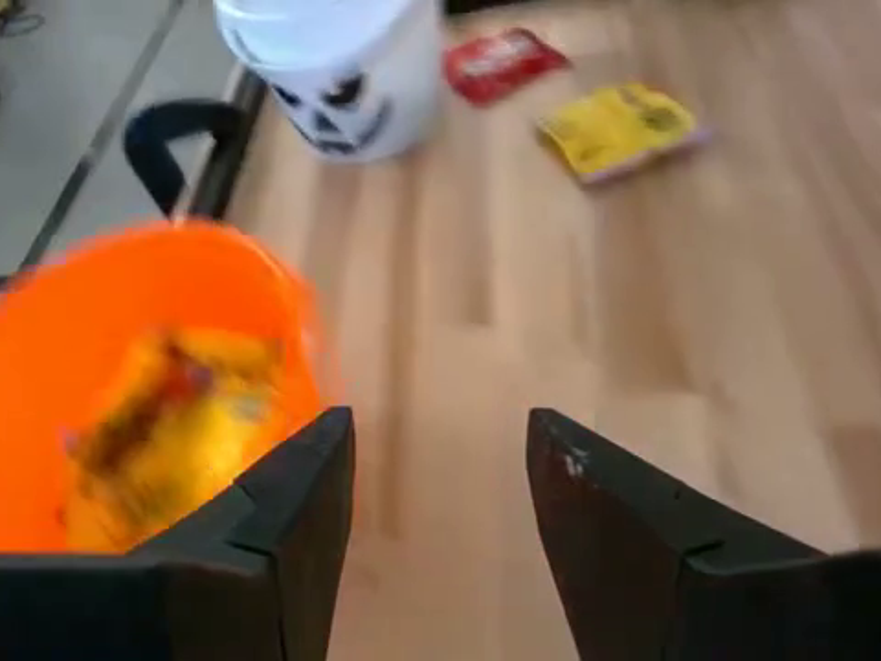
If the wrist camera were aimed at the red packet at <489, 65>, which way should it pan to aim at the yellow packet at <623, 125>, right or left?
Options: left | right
right
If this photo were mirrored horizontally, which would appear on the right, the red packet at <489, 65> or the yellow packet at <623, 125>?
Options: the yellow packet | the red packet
the red packet
